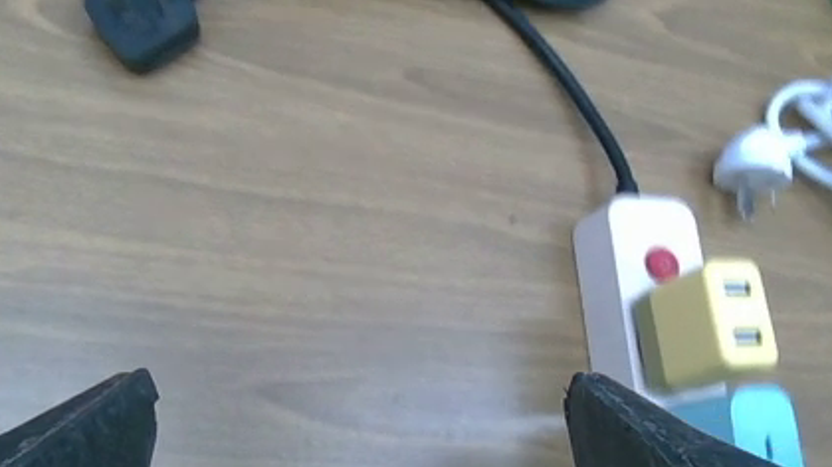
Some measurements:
1. To tow the yellow adapter further from the centre of the photo, which side of it should the rope be tied to, left or right?
A. left B. right
B.
2. If the gripper slid straight sideways into the yellow adapter, which side of the yellow adapter, as the camera sees it, would take the hit, left or right?
A. left B. right
A.
